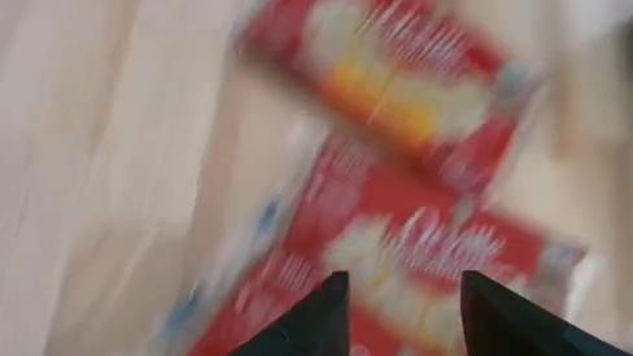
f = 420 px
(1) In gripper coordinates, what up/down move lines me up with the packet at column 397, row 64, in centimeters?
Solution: up: 5.1 centimeters
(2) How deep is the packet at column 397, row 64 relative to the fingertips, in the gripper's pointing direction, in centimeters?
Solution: 15.8 centimeters
